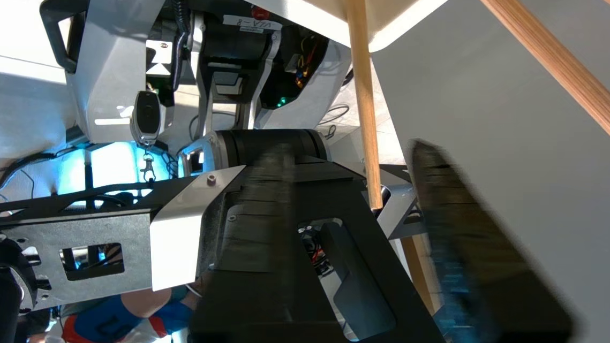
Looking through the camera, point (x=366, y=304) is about 39 centimetres away.
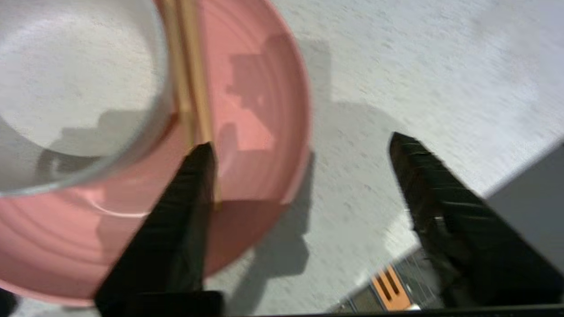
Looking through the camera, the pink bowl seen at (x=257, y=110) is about 18 centimetres away.
